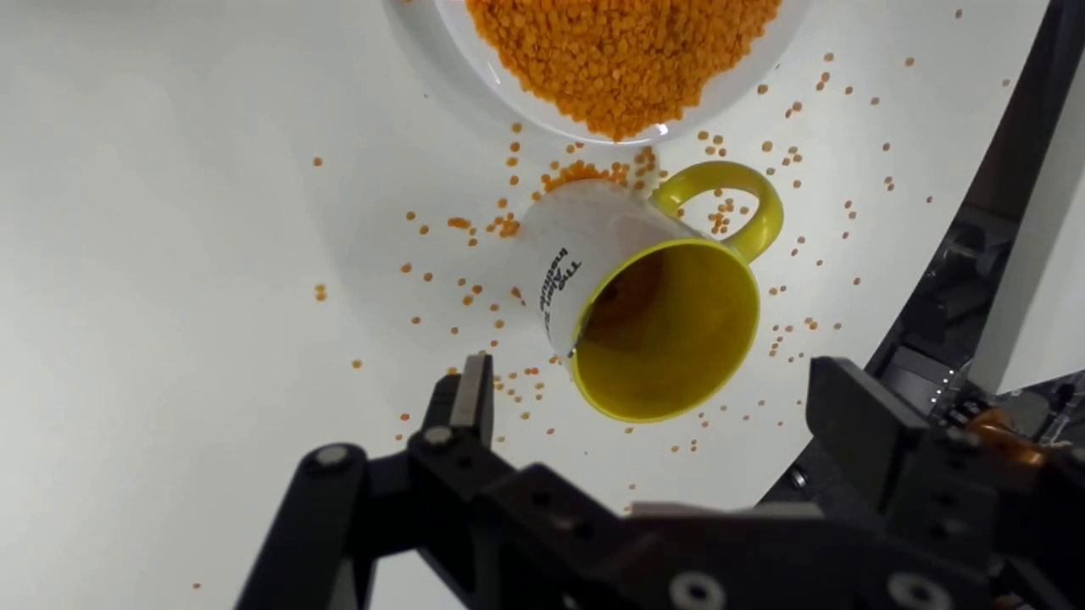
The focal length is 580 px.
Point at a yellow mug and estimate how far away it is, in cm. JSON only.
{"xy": [642, 293], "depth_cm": 29.0}
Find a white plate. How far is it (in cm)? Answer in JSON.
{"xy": [740, 79], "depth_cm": 27.8}
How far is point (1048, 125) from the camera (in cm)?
39.4
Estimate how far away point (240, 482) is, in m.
0.309
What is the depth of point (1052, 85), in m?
0.376
